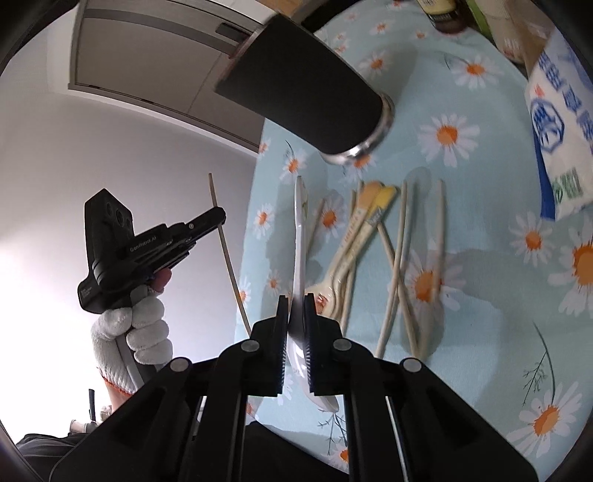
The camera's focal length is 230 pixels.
the surface at (220, 267) camera range:
147.9 centimeters
distance to the surface at (405, 101) minus distance to the daisy tablecloth @ (481, 259):
7.4 centimeters
distance the daisy tablecloth @ (481, 259) to the holder @ (304, 96):
19.3 centimeters
